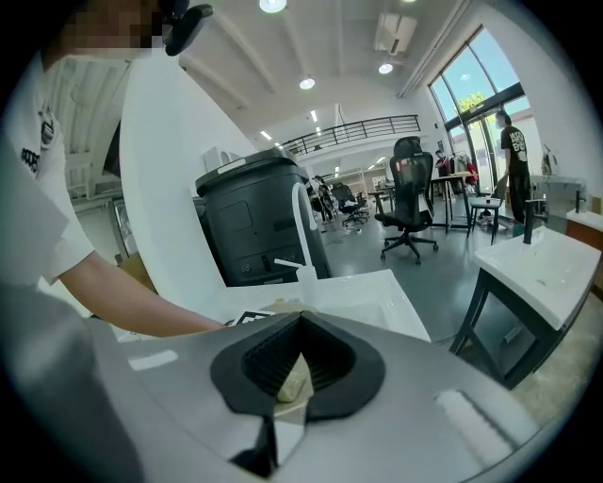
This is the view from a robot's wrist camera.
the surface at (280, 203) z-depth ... 0.60 metres.
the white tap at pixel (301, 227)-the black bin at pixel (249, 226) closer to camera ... The white tap.
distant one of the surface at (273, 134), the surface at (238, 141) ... The surface at (273, 134).
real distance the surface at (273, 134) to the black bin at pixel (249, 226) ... 5.86 metres.
